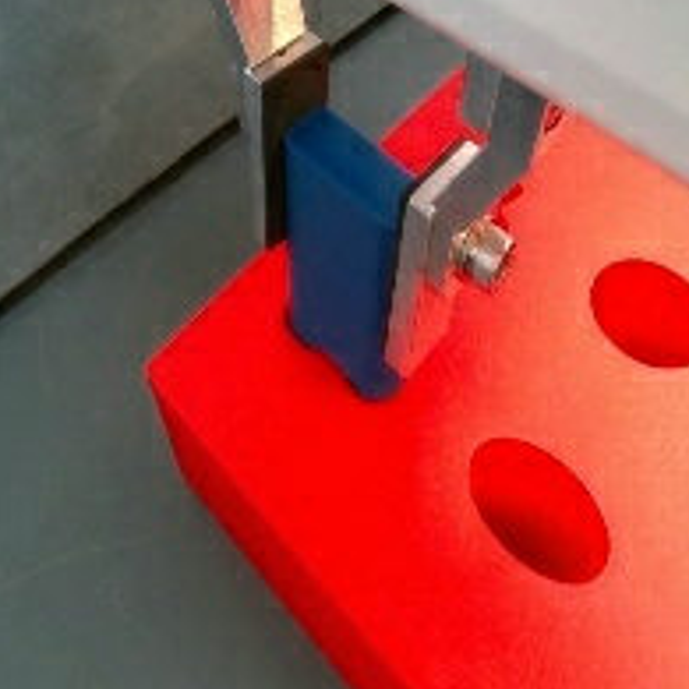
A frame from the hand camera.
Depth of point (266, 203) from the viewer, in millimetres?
From where the picture was taken, point (266, 203) is about 144 mm away.
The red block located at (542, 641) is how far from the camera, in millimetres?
Along the camera's viewing axis, the red block located at (542, 641) is 124 mm out.
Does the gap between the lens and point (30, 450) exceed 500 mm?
nope
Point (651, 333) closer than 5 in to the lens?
nope
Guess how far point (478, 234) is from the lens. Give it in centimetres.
Point (478, 234) is at a depth of 11.9 cm.
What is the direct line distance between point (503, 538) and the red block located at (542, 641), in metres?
In the real scene, point (503, 538) and the red block located at (542, 641) are separated by 0.044 m, point to point.
